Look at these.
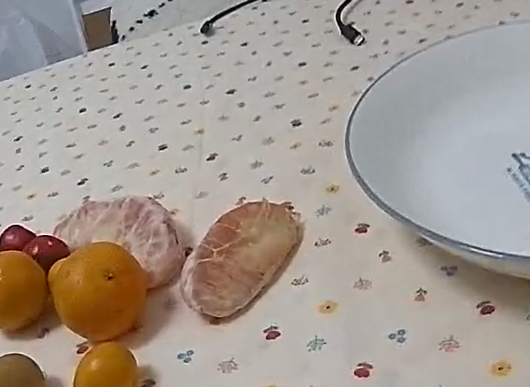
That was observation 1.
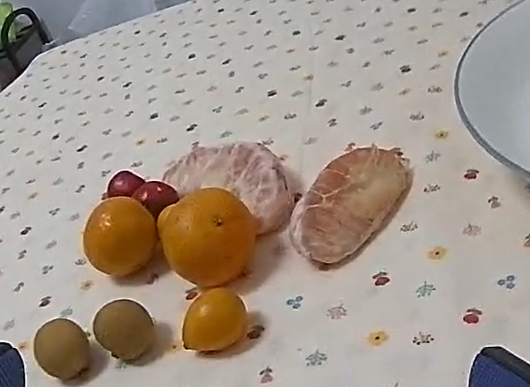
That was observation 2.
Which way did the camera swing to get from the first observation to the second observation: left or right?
left
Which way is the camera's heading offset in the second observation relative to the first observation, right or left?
left
